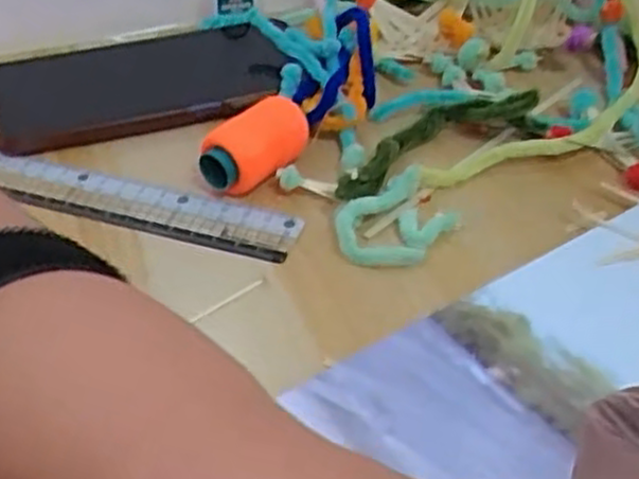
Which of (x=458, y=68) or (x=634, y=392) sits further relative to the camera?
(x=458, y=68)

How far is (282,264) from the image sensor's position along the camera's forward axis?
32.9 centimetres

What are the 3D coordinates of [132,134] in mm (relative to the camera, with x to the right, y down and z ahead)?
(-92, -52, 398)

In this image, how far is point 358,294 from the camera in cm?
32.1

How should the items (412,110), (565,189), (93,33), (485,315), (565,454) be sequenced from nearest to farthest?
(565,454) → (485,315) → (565,189) → (412,110) → (93,33)

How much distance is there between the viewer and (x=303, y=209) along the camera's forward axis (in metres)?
0.356

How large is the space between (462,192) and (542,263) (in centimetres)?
5.9

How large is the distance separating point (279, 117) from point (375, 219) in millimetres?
65

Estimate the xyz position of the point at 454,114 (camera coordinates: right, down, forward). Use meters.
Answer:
(0.065, -0.060, 0.395)

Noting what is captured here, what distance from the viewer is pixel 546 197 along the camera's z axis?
1.184 ft

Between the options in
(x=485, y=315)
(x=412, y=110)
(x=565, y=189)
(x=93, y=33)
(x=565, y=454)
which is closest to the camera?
(x=565, y=454)

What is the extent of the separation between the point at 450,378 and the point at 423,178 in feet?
0.362

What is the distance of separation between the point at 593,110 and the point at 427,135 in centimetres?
8.3

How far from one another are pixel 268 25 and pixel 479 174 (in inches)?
5.58

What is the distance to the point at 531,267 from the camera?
0.320m

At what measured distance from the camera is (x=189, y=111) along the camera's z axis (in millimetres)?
397

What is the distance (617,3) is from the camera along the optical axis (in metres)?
0.427

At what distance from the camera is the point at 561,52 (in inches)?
17.41

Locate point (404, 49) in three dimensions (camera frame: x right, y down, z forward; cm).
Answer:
(4.9, -11.0, 47.4)

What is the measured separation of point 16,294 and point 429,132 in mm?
250

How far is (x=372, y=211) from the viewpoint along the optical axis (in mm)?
344

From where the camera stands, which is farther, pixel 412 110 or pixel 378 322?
pixel 412 110

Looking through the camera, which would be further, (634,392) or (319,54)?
(319,54)
